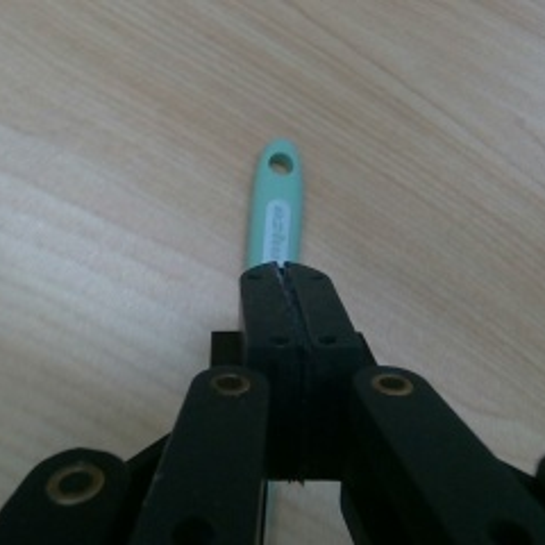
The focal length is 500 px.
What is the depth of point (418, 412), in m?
0.064
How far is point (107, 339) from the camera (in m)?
0.134
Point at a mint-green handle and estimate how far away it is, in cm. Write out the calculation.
Pixel: (275, 191)
Edges: (253, 202), (301, 206)
Size in pixels = √((301 − 253)² + (206 − 202)²) = 48 px
Physical size ≈ 1.4 cm
Depth = focal length × physical size / size in pixels = 500 × 1.4 / 48 = 14.6 cm
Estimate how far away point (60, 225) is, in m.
0.140
